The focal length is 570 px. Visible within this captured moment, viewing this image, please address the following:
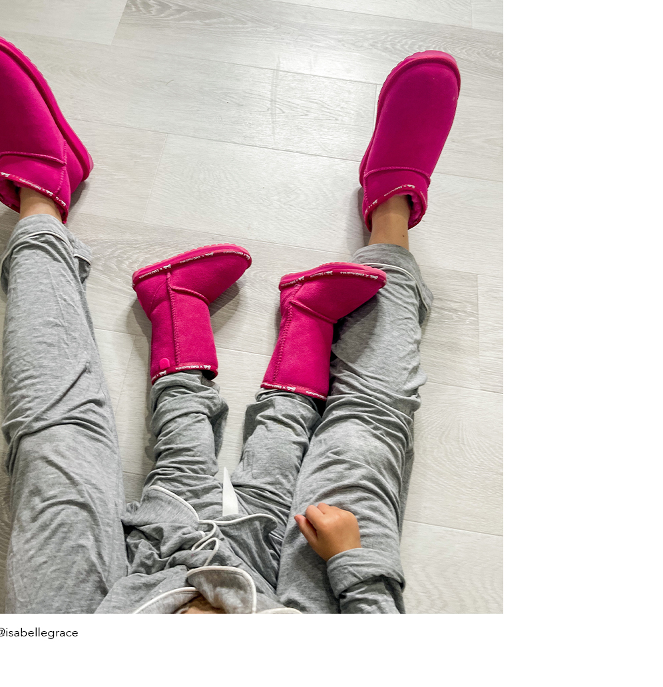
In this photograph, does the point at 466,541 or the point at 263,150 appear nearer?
the point at 466,541

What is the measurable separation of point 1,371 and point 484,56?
1.02 meters

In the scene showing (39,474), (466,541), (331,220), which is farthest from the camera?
(331,220)

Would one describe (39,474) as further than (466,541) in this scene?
No

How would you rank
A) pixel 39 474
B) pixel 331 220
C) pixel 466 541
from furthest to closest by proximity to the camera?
1. pixel 331 220
2. pixel 466 541
3. pixel 39 474

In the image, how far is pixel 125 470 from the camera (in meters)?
0.80

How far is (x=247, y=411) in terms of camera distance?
2.62ft

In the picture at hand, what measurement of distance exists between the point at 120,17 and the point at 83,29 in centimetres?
7

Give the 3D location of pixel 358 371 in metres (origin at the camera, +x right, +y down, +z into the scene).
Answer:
(0.04, 0.04, 0.78)

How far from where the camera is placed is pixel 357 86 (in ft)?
3.46

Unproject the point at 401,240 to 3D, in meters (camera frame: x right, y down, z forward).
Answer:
(0.11, -0.16, 0.89)

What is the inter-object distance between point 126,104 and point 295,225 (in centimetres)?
39

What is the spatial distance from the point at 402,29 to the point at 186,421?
2.87ft

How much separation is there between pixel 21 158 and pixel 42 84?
12 cm

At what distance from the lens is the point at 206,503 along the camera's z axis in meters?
0.69

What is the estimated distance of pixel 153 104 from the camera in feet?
3.36

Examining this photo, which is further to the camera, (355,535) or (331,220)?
(331,220)

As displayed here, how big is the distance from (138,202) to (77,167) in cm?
11

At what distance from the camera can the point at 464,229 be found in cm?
98

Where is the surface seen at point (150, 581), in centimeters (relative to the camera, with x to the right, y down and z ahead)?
(-20, 26, 63)

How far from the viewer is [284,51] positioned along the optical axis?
1.07 m

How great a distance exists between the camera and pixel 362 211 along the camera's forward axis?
97 cm

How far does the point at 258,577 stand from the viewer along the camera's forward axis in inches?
25.8
